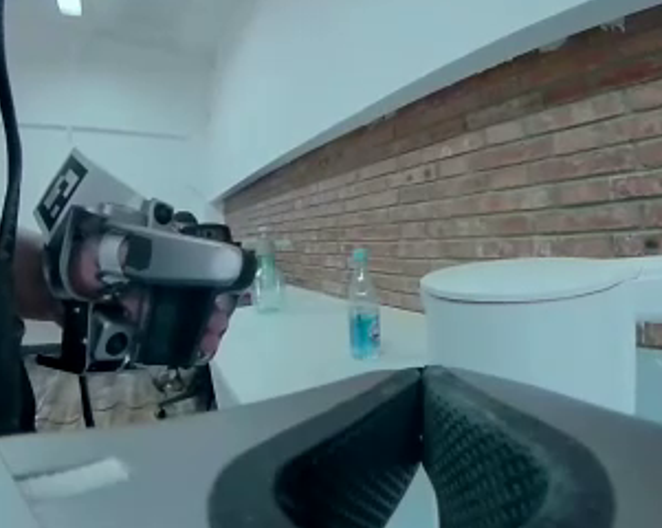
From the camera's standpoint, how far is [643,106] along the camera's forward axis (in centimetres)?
39.5

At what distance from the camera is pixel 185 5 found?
2483 millimetres

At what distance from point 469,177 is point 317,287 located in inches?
40.11

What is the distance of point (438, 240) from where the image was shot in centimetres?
92.8

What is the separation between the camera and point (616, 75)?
0.424 metres

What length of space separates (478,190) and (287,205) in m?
1.330

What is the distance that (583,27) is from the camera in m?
0.420

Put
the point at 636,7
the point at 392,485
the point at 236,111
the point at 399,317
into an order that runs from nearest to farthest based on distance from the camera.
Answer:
the point at 392,485
the point at 636,7
the point at 399,317
the point at 236,111

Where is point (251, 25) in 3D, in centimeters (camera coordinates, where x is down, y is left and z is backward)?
(-169.8, 67.8, -212.5)

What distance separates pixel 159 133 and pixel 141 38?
1034 millimetres

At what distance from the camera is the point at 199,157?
11.331 feet

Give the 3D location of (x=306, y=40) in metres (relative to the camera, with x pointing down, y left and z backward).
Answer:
(-0.993, 0.159, -1.332)

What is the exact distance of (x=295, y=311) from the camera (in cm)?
126.0

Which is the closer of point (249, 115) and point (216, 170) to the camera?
point (249, 115)

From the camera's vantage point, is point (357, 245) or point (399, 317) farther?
point (357, 245)

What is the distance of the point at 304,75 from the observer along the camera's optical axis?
4.474 ft

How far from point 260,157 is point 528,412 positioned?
2.013 meters
